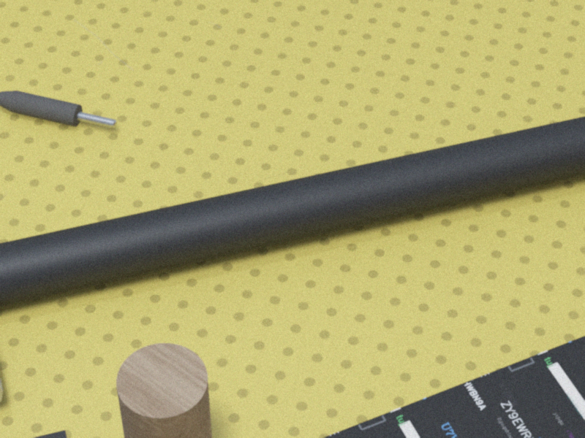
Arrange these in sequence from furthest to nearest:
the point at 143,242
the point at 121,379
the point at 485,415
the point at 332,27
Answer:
the point at 332,27 → the point at 143,242 → the point at 485,415 → the point at 121,379

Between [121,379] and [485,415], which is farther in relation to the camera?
[485,415]

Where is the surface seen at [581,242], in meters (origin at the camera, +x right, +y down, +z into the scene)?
(0.119, 0.010, 0.615)

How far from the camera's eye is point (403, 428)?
1.750 feet

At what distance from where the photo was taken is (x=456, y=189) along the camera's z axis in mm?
612

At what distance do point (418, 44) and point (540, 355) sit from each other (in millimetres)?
196

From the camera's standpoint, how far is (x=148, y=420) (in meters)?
0.49

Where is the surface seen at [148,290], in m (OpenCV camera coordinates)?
(-0.058, 0.029, 0.598)

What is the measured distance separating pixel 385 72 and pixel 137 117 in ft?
0.38

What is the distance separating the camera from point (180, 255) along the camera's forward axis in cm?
59.1

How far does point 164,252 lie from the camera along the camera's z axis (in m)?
0.59

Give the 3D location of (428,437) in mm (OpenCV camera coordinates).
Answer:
(48, 78, 531)

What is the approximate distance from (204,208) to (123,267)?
0.04 metres

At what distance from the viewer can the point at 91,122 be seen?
2.147 feet

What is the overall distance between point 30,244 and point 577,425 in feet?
0.72

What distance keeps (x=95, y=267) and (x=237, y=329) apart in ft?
0.20

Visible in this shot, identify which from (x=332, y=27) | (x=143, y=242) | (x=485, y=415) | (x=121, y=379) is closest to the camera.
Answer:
(x=121, y=379)

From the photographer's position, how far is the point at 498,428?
0.53m

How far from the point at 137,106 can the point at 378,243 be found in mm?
132

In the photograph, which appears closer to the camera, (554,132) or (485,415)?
(485,415)

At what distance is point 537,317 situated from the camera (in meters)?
0.59

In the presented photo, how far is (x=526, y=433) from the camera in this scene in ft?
1.75
